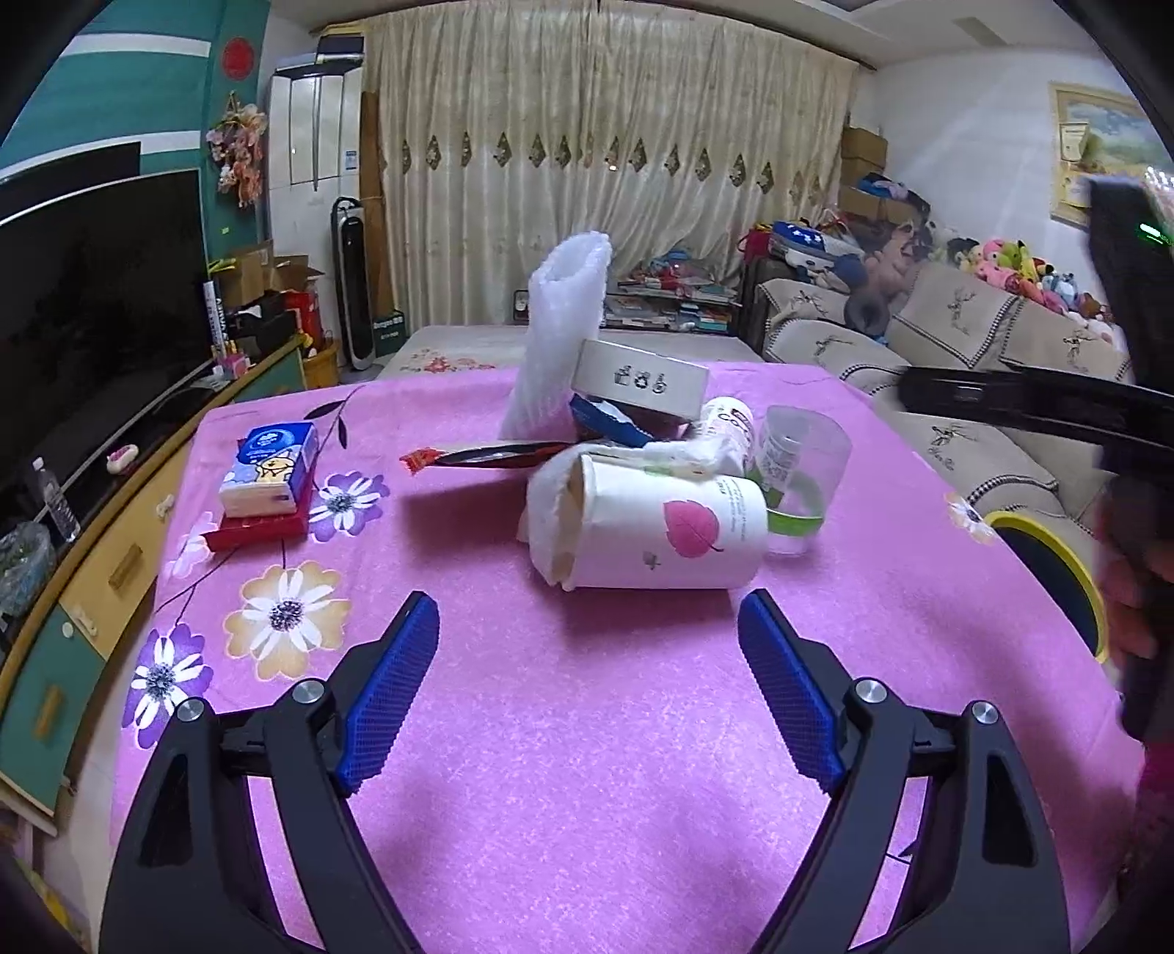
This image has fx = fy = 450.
Determine the vector, in centimetres, from the camera's origin to the pink leaf, with components along x right, y down, z forward.
4.3, 1.6, 17.5
